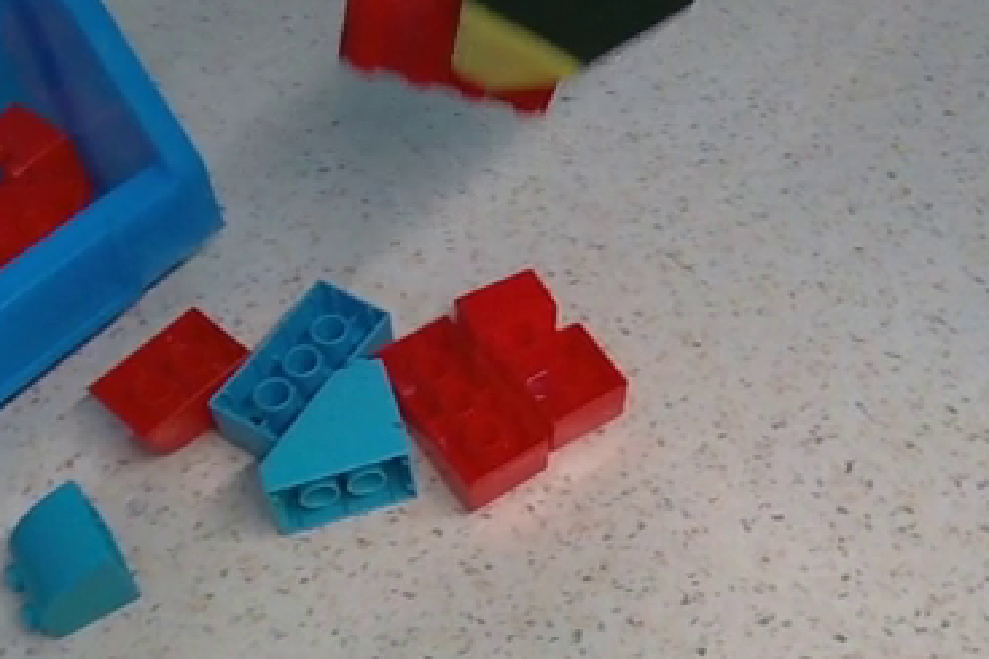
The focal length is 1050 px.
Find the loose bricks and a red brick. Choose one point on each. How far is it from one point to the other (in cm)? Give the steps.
Loose bricks: pixel (366, 396), depth ≈ 34.4 cm
Red brick: pixel (409, 9), depth ≈ 28.3 cm
Gap in the image plane ≈ 10.3 cm
Depth gap = 34.4 - 28.3 = 6.1 cm
Total distance = sqrt(gap in the image plane^2 + depth gap^2) = sqrt(10.3^2 + 6.1^2) = 12.0 cm
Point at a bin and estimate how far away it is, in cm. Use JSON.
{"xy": [71, 63], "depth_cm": 35.4}
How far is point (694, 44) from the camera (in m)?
0.48
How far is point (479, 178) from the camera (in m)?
0.44
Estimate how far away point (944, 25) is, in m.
0.49
